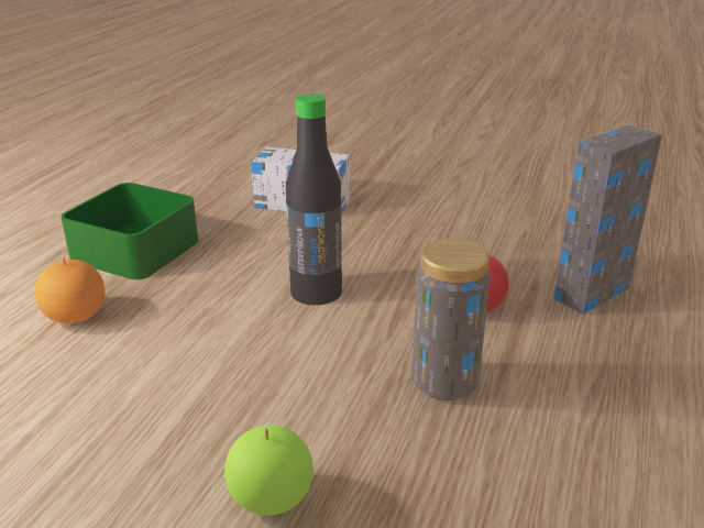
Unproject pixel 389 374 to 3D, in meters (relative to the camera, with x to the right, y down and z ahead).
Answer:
(0.037, 0.109, 0.736)

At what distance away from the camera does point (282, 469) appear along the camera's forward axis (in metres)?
0.552

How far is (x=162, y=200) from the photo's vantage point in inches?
38.72

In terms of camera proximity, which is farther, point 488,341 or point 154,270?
point 154,270

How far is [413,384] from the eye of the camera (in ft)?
2.370

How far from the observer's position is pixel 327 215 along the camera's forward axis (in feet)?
2.605

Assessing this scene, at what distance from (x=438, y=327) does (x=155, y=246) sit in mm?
402

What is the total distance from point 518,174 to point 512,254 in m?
0.269

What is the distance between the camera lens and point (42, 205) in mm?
1078

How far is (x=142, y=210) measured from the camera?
1.009 metres

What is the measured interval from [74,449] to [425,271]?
0.341m

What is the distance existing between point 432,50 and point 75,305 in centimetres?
133.1

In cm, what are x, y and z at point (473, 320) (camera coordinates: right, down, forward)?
(10.7, 5.0, 65.6)

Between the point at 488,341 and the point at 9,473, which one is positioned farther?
the point at 488,341

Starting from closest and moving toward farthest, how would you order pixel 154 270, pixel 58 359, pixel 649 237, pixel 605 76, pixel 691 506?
pixel 691 506
pixel 58 359
pixel 154 270
pixel 649 237
pixel 605 76

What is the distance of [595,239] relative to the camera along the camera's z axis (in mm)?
782

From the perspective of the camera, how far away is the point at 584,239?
79.4cm

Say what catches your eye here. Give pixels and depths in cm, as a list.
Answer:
- box (605, 216): 77.3 cm
- jar (450, 318): 65.0 cm
- bin (131, 218): 102.1 cm
- bottle (314, 209): 78.6 cm
